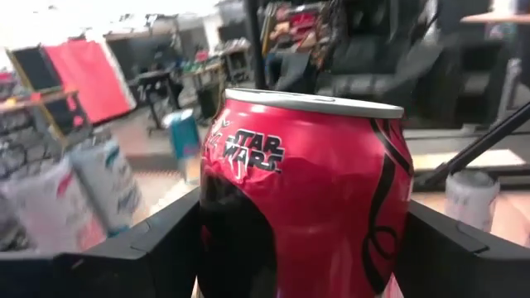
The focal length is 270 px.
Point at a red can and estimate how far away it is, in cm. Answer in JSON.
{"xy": [306, 177], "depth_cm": 6.3}
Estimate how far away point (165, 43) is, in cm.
421.6
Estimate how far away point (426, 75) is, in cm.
17.4
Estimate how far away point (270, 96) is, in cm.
6.9
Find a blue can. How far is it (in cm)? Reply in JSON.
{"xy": [179, 121], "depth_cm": 43.7}
